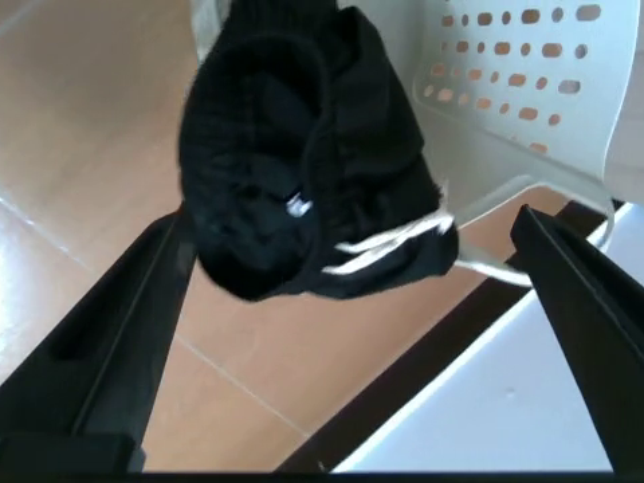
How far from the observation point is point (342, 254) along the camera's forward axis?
0.308 meters

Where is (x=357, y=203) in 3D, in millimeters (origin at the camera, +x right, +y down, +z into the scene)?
(25, -27, 306)

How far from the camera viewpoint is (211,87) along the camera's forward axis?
25.8 cm

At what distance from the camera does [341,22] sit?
28.4cm

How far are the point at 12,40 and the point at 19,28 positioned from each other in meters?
0.015

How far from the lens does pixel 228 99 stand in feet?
0.876

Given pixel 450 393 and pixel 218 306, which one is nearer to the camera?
pixel 218 306

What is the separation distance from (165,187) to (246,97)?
1.181 ft

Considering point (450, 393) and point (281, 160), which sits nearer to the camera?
point (281, 160)

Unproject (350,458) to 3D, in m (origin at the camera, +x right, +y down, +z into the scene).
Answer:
(0.057, 0.422, 0.846)

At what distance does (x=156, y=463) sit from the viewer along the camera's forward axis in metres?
0.772

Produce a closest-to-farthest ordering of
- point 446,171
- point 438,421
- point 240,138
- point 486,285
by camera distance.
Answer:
point 240,138
point 446,171
point 438,421
point 486,285

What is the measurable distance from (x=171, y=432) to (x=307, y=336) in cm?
28.7

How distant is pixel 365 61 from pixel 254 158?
9.7 centimetres

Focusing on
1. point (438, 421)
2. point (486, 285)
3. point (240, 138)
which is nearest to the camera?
point (240, 138)

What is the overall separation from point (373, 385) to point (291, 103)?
750mm

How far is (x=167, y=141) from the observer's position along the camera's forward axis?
0.573m

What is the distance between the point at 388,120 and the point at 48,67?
1.357 feet

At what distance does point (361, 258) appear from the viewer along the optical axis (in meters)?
0.313

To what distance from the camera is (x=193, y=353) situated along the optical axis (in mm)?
708

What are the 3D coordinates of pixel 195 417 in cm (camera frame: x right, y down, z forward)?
(-22.1, 30.8, 76.0)

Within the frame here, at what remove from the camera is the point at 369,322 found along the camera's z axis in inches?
33.24

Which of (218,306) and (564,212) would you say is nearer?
(218,306)
